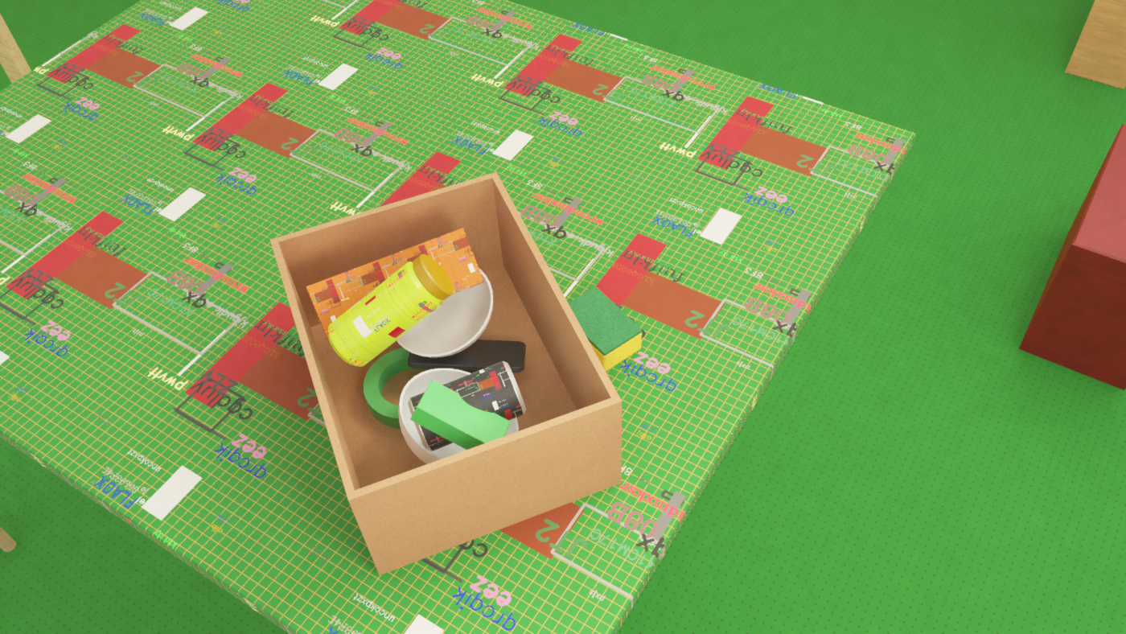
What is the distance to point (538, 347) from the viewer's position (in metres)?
1.314

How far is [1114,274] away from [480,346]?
154.3 cm

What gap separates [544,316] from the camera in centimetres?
125.5

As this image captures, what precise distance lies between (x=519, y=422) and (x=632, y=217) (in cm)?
39.7

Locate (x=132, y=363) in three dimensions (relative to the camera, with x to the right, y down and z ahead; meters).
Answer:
(-0.581, 0.062, 1.329)

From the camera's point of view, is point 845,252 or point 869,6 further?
point 869,6

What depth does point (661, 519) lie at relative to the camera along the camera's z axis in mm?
1147

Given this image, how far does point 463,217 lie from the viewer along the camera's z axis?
1317mm

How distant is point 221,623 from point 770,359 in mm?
1362

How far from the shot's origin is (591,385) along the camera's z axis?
1.124 m

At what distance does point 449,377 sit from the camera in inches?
48.13

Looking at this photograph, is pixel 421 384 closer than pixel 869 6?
Yes

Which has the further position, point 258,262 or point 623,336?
point 258,262

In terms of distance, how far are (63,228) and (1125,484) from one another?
2.161 m

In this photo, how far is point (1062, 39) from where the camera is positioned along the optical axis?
3.205 metres

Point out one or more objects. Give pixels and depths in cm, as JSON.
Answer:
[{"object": "jar", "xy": [390, 310], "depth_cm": 111.0}, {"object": "phone", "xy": [476, 356], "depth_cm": 125.9}]

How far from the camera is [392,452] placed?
3.995 ft

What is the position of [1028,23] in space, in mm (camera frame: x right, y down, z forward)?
(1543, -972, 3267)
